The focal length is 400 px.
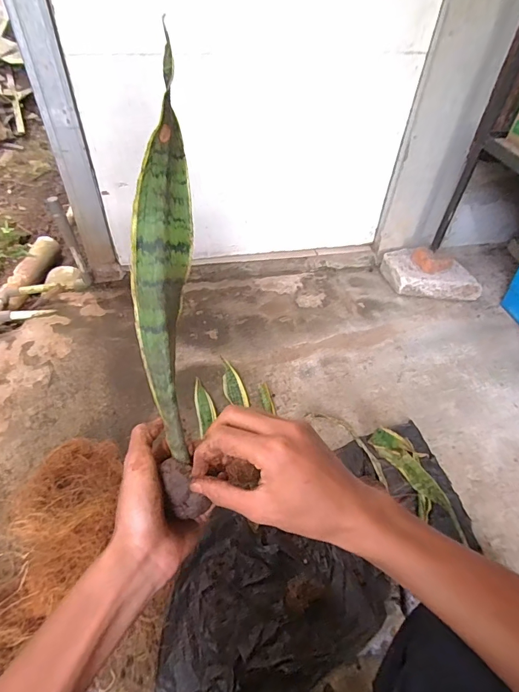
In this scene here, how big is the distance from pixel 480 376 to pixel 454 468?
0.976 feet

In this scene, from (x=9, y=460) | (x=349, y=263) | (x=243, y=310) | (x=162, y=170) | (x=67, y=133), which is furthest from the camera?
(x=349, y=263)

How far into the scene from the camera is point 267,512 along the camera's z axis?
0.283 metres

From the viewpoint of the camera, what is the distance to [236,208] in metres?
1.194

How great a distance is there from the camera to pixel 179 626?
0.619m

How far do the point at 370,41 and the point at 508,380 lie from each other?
88.0 cm

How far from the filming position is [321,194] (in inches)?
48.02

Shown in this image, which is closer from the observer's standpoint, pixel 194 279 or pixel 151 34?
pixel 151 34

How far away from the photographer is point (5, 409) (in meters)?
0.900

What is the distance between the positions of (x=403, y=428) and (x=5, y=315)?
109.5 centimetres

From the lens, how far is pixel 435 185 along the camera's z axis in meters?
1.156

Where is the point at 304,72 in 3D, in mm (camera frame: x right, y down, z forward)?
(112, -686, 1003)

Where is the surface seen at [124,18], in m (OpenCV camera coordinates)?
(-0.273, -0.660, 0.806)

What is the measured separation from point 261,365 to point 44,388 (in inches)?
20.50

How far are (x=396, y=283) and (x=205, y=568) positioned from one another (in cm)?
94.9

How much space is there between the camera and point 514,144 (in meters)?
0.956

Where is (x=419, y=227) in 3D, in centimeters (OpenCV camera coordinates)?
(49.9, -36.9, 124.6)

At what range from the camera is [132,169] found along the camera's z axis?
0.981 metres

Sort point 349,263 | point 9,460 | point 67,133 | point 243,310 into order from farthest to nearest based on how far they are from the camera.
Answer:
1. point 349,263
2. point 243,310
3. point 67,133
4. point 9,460

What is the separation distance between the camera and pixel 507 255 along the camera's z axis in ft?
4.555

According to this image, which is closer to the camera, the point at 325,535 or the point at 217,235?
the point at 325,535

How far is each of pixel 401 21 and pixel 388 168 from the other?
13.25 inches

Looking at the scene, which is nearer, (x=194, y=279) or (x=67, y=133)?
(x=67, y=133)
